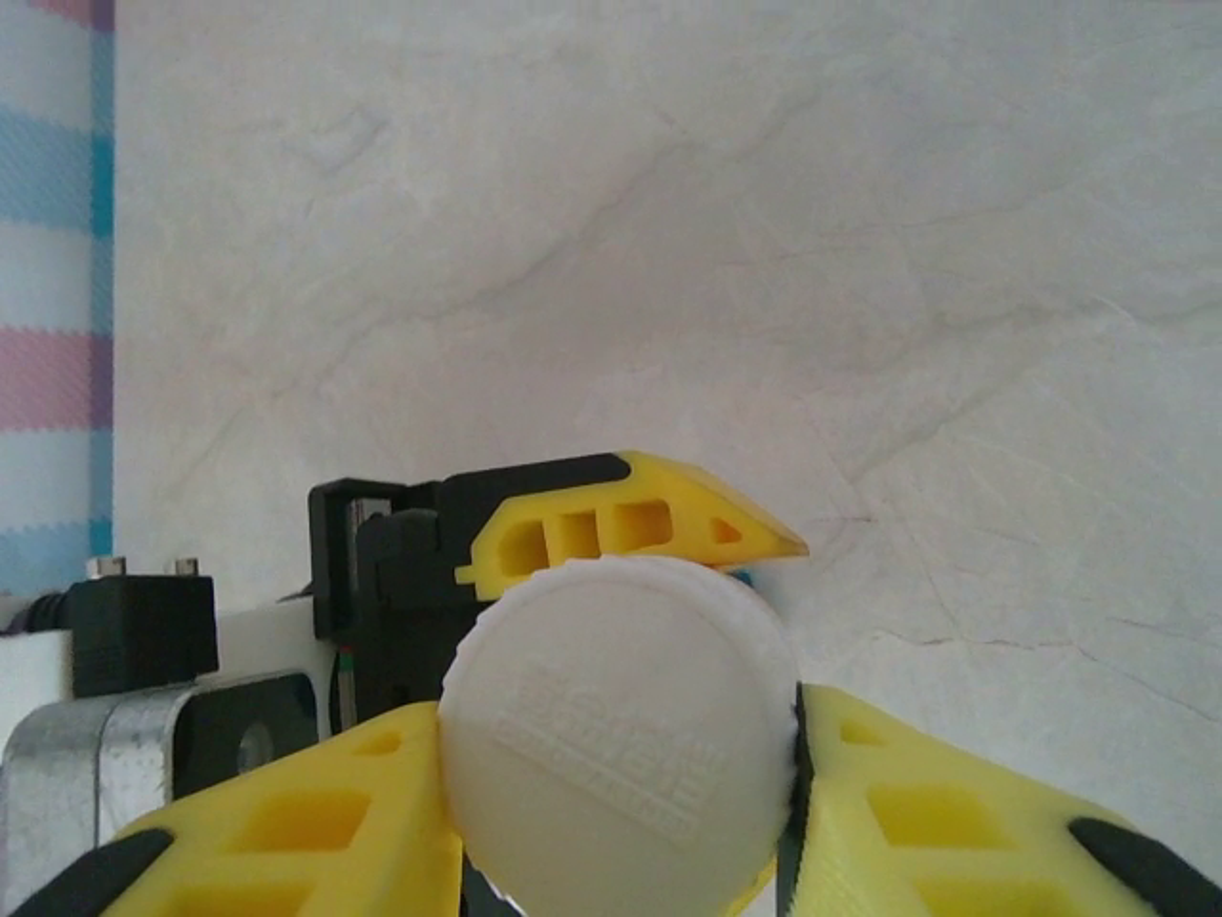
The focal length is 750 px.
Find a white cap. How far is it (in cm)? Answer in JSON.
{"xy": [617, 698], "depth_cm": 8.0}
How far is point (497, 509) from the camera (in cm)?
14.7
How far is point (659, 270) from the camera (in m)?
0.351
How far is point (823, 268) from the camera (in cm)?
31.0
